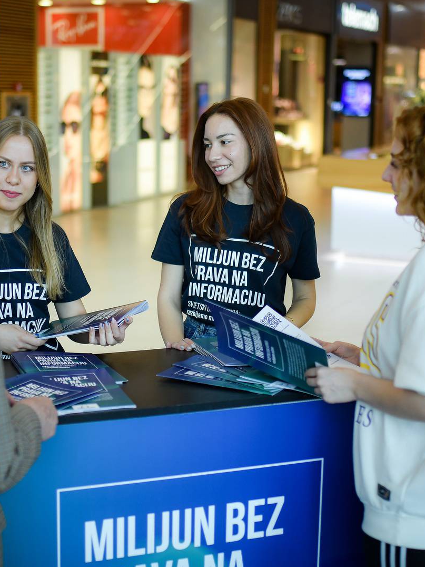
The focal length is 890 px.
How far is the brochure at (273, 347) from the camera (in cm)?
195.4
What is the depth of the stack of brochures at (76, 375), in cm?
204.3
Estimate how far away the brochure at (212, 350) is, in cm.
236.7
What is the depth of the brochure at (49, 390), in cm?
197.0
